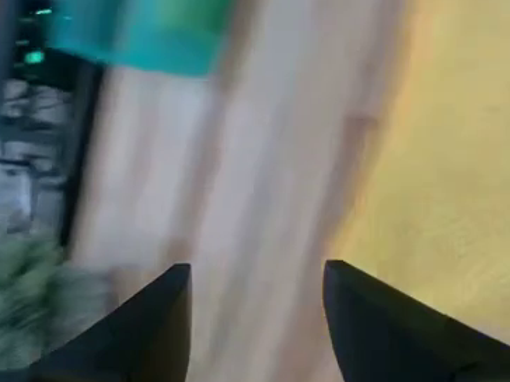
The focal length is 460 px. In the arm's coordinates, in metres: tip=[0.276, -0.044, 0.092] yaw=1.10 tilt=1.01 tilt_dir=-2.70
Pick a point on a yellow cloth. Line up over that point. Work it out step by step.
Yellow cloth: at (503, 220)
Where the gripper would land: (472, 286)
Gap right in the image ~ 0.014 m
Gap up in the image ~ 0.025 m
Image right, in the arm's axes = (cos(yaw), sin(yaw)) = (cos(1.10), sin(1.10)) = (0.454, 0.891)
Image up, in the arm's axes = (-sin(yaw), cos(yaw)) = (-0.891, 0.454)
Move = gap right * image right + gap up * image up = 0.014 * (0.454, 0.891) + 0.025 * (-0.891, 0.454) = (-0.016, 0.024) m
Target = tip + move = (0.276, -0.044) + (-0.016, 0.024) = (0.260, -0.020) m
Distance to move = sqrt((-0.016)**2 + 0.024**2) = 0.029 m
Already lined up (within 0.02 m)? 0.029 >= 0.02, so no
